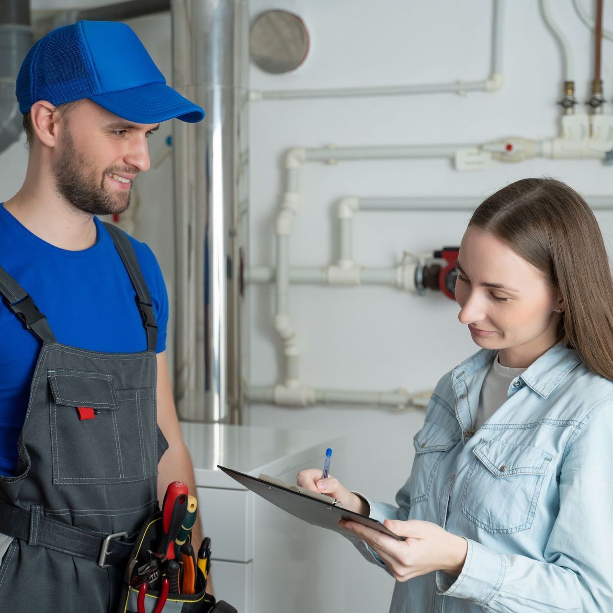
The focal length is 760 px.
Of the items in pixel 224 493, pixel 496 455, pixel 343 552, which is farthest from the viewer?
pixel 343 552

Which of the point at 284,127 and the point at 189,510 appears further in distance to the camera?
the point at 284,127

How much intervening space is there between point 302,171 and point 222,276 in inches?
18.1

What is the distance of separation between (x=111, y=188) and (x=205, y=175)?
1056 mm

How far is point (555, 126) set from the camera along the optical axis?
7.16 feet

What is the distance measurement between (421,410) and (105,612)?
139cm

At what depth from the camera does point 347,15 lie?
2.35 meters

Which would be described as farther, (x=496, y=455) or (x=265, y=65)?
(x=265, y=65)

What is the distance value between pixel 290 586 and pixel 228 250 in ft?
3.13

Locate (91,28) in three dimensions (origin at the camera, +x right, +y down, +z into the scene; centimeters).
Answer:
(-31, -40, 111)

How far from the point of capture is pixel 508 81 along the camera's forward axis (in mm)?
2221

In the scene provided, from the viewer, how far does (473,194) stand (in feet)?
7.39

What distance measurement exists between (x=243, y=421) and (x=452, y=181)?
95 cm

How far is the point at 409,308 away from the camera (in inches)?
92.1

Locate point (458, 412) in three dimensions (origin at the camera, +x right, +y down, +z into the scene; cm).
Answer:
(23, 16, 114)

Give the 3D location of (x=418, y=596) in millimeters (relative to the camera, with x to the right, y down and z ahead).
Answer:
(168, 433, 1140)

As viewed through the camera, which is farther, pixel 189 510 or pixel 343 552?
pixel 343 552

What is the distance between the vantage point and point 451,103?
227 centimetres

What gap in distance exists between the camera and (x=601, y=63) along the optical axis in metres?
2.12

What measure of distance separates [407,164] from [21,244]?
4.78 feet

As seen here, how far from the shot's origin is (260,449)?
182 cm

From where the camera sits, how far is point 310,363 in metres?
2.46

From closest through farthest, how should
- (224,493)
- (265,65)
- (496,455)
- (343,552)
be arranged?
(496,455) → (224,493) → (343,552) → (265,65)
